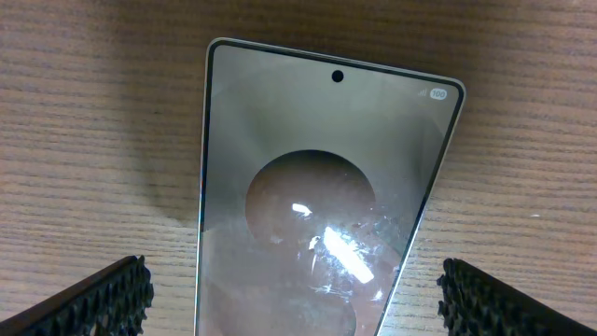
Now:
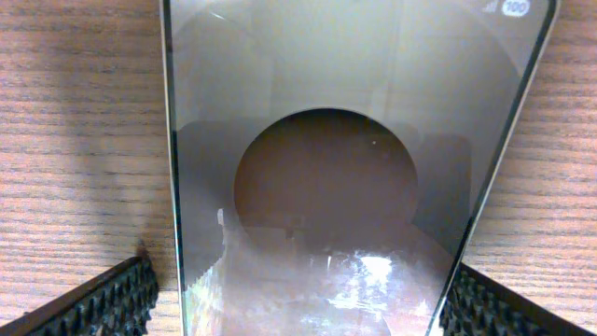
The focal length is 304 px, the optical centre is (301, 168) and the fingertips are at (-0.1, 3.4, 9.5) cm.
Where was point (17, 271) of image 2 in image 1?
[66, 256]
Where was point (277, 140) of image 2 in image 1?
[278, 169]
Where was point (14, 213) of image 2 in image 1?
[71, 211]
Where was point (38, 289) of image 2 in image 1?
[80, 272]
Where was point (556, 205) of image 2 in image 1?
[478, 222]
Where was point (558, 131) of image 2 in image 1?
[477, 169]
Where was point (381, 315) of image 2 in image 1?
[348, 300]
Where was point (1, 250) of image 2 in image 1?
[56, 239]
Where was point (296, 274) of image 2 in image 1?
[287, 266]
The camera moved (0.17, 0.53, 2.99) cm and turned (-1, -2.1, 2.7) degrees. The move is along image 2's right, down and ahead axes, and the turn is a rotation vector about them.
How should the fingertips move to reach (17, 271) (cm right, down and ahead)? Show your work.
In image 1: (66, 256)
Lens distortion: small
Without the rotation = (66, 256) rotated by (1, 2.1, -2.7) degrees = (89, 258)
Parallax in x = 89 - 17 = 72 px
Pixels from centre = 89 - 301 = -212 px
Depth = (focal length * move right - pixels from centre * move ahead) / parallax = (304 * 0.17 - (-212) * 2.99) / 72 = (51.68 - (-633.88)) / 72 = 685.56 / 72 = 9.5 cm
Right of the camera = (x - centre x) * depth / focal length = (17 - 301) * 9.5 / 304 = -8.9 cm
Down from the camera = (y - centre y) * depth / focal length = (271 - 168) * 9.5 / 304 = 3.2 cm
Offset = (right, down, depth) - fingertips = (-8.9, 3.2, 9.5) - (-0.1, 3.4, 9.5) = (-8.8, -0.2, 0.0) cm
If I closed now, would that point be between the fingertips? no
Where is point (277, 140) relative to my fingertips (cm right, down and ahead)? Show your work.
In image 1: (278, 169)
Lens distortion: small
Without the rotation = (278, 169) rotated by (1, 2.1, -2.7) degrees = (289, 165)
Parallax in y = 165 - 140 = 25 px
Pixels from centre = 165 - 168 = -3 px
Depth = (focal length * move down - pixels from centre * move ahead) / parallax = (304 * 0.53 - (-3) * 2.99) / 25 = (161.12 - (-8.97)) / 25 = 170.09 / 25 = 6.8 cm
Right of the camera = (x - centre x) * depth / focal length = (277 - 301) * 6.8 / 304 = -0.5 cm
Down from the camera = (y - centre y) * depth / focal length = (140 - 168) * 6.8 / 304 = -0.6 cm
Offset = (right, down, depth) - fingertips = (-0.5, -0.6, 6.8) - (-0.1, 3.4, 9.5) = (-0.4, -4.0, -2.7) cm
If I closed now, would that point be between the fingertips? no
